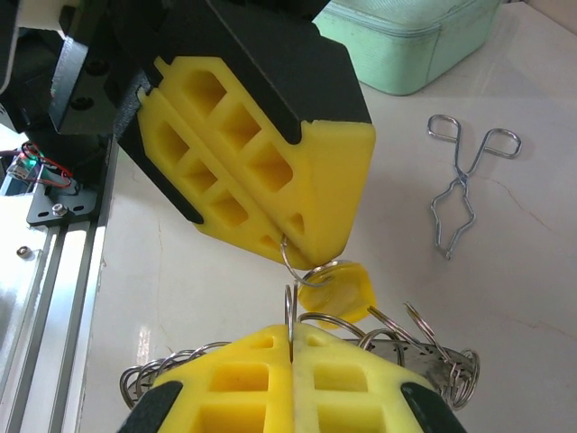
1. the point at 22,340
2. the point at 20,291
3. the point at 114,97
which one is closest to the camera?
the point at 114,97

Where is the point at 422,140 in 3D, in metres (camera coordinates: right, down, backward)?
(0.160, -0.090, -0.417)

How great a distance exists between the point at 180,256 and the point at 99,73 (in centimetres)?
24.3

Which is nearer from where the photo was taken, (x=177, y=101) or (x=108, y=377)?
(x=177, y=101)

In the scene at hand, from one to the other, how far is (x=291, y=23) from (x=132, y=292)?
11.03 inches

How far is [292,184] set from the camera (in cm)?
8.5

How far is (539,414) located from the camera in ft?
0.785

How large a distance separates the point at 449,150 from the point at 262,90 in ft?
1.257

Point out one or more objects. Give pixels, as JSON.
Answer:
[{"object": "yellow-headed key", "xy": [348, 290]}]

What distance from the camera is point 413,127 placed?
0.432 meters

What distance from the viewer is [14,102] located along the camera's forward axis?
307 millimetres

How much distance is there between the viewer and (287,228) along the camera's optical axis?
9.2cm

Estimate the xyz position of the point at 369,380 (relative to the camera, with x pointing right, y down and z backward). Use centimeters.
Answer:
(1.6, 3.2, -6.8)

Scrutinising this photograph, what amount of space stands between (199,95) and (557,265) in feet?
1.144

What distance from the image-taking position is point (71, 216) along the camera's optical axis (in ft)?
1.171

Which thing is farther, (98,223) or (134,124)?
(98,223)

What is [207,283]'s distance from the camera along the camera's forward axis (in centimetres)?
31.1

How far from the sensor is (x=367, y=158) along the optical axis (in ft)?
0.316
